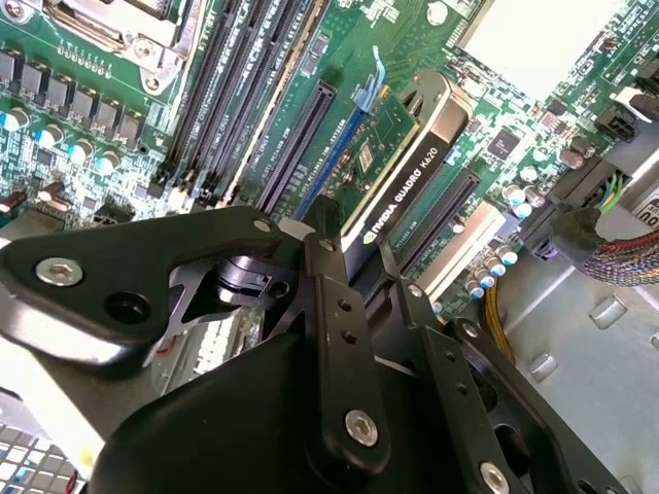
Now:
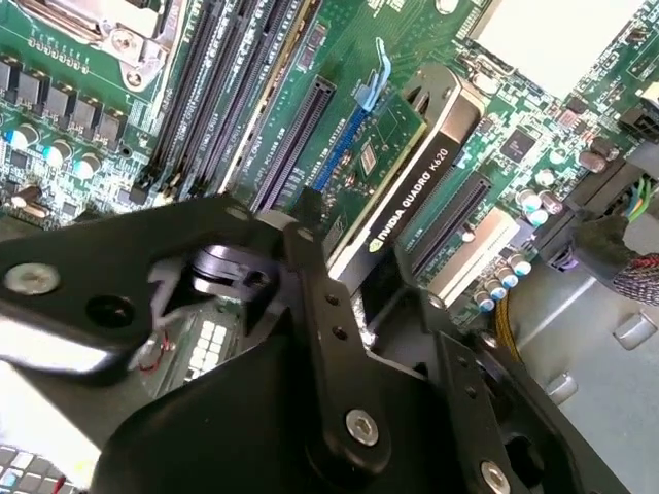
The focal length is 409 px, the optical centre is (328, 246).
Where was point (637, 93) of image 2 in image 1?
[611, 96]
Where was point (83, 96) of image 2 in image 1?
[106, 98]
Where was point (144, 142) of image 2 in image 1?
[160, 141]
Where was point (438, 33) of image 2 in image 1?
[429, 42]
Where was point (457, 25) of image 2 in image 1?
[447, 35]
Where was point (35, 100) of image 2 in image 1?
[62, 102]
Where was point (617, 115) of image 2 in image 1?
[593, 117]
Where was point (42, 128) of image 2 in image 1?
[67, 128]
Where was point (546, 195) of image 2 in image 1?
[530, 189]
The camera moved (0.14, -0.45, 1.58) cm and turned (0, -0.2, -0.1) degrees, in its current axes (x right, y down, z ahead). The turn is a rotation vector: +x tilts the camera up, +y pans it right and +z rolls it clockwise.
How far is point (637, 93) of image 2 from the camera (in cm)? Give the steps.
Same point in image 1: (611, 96)
Lens distortion: small
Without the rotation = (611, 96) rotated by (0, 0.2, 0.1) degrees = (613, 96)
Disparity in x = 613 - 637 = -24 px
Pixels from centre = 613 - 328 = 285 px
Depth = (focal length * move right - pixels from centre * move ahead) / disparity = (409 * 0.14 - 285 * 1.58) / (-24) = (57.26 - 450.3) / (-24) = -393.04 / (-24) = 16.4 cm
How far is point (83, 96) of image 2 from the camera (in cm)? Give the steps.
Same point in image 1: (106, 98)
Lens distortion: small
Without the rotation = (106, 98) rotated by (0, 0.2, 0.1) degrees = (108, 98)
Disparity in x = 108 - 83 = 25 px
Pixels from centre = 108 - 328 = -220 px
Depth = (focal length * move right - pixels from centre * move ahead) / disparity = (409 * 0.14 - (-220) * 1.58) / 25 = (57.26 - (-347.6)) / 25 = 404.86 / 25 = 16.2 cm
